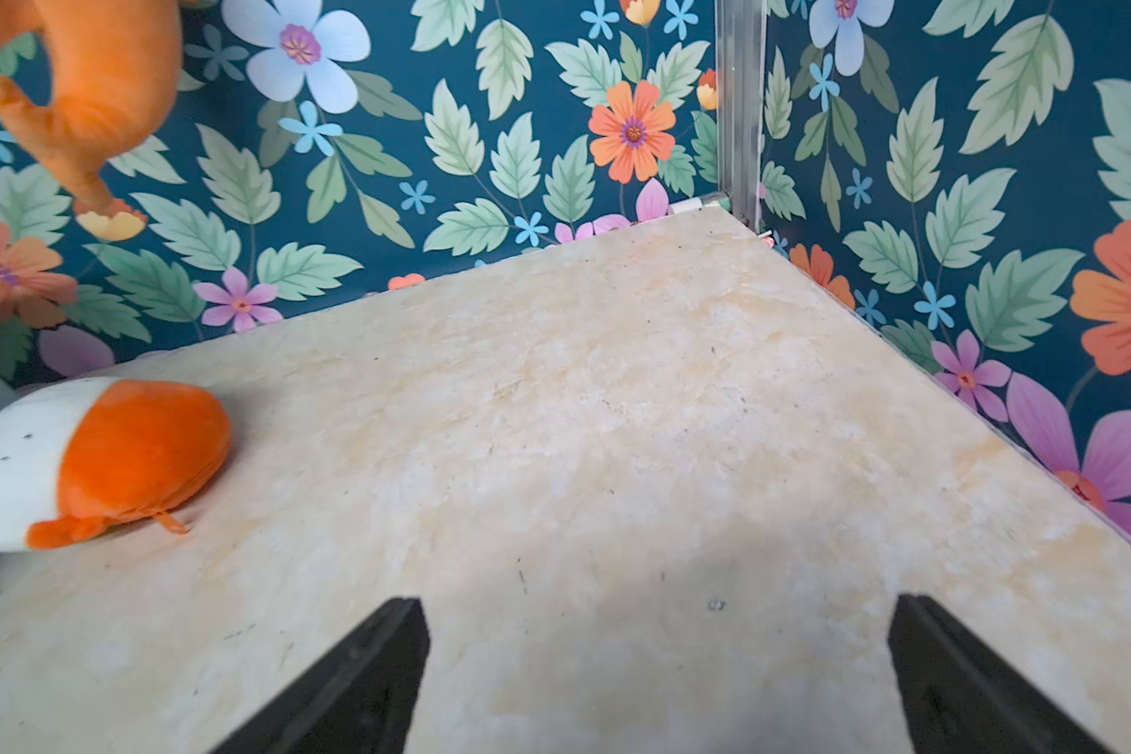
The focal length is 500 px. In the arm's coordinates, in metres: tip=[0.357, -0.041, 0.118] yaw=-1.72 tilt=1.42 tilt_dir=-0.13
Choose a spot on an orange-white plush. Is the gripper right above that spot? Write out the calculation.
Orange-white plush: at (99, 452)
Spot straight below the gripper: below the image
Error right in the image ≈ -0.272 m
Error up in the image ≈ 0.119 m
Image right, in the arm's axes = (cos(yaw), sin(yaw)) = (cos(-1.72), sin(-1.72)) = (-0.149, -0.989)
Image up, in the arm's axes = (-sin(yaw), cos(yaw)) = (0.989, -0.149)
Move = error right * image right + error up * image up = -0.272 * (-0.149, -0.989) + 0.119 * (0.989, -0.149) = (0.158, 0.251) m
Goal = tip + move = (0.357, -0.041) + (0.158, 0.251) = (0.515, 0.210) m
Distance to move = sqrt(0.158^2 + 0.251^2) = 0.297 m
Lined up (within 0.02 m)? 0.297 >= 0.02, so no
